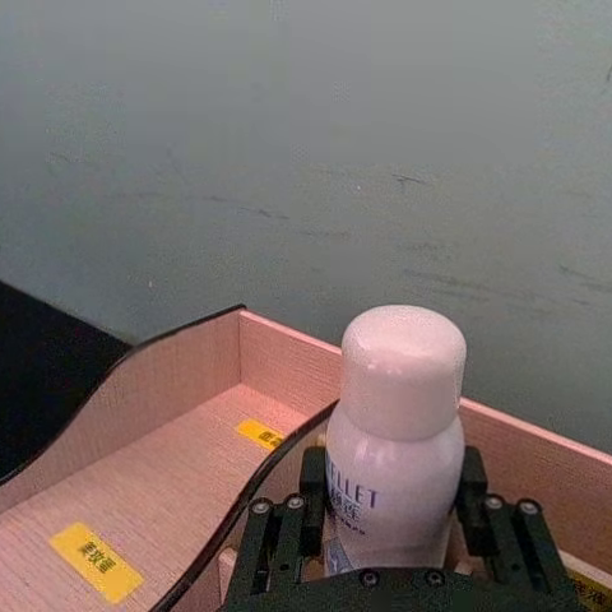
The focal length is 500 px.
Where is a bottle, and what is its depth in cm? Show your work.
Pixel: (397, 435)
Edge pixels: (327, 439), (464, 441)
Size in pixels = sqrt((464 - 327)**2 + (441 - 439)**2) = 137 px
Real size ~ 3.9 cm
Distance = focal length * real size / size in pixels = 500 * 3.9 / 137 = 14.2 cm
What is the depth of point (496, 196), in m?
0.29
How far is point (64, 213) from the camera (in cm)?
54.0
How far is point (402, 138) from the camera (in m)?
0.31
